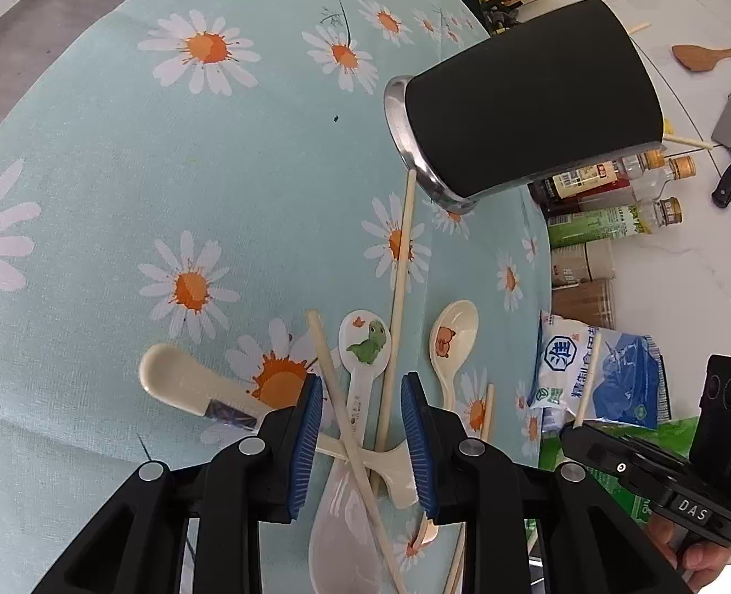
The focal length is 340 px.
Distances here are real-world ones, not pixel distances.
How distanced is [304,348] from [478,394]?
150 millimetres

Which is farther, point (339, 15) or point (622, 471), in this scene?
point (339, 15)

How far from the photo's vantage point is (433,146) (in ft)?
0.651

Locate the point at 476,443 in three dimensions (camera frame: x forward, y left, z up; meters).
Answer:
(0.079, -0.029, -0.038)

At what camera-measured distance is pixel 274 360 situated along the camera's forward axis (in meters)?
0.127

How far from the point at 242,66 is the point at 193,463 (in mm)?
174

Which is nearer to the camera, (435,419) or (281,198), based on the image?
(435,419)

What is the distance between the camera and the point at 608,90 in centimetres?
11.7

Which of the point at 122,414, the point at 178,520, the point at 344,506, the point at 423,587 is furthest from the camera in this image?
the point at 423,587

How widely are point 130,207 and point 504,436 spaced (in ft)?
0.985

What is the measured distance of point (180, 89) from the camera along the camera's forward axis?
10.8 centimetres

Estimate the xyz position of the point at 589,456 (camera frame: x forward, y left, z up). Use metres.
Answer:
(0.146, -0.127, -0.090)

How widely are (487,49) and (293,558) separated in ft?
0.952

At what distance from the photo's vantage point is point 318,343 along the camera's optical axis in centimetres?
14.1

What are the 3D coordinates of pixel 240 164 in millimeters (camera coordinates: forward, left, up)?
(126, 52, 55)

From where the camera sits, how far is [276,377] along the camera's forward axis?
126mm

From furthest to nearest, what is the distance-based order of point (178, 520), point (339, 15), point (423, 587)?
point (339, 15), point (423, 587), point (178, 520)

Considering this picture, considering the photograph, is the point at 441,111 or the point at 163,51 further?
the point at 441,111

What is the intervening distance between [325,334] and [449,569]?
0.208 m

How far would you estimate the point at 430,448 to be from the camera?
0.081 meters

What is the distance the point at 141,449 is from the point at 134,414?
0.040 feet

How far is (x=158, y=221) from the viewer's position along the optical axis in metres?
0.101

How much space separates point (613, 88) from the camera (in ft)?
0.376
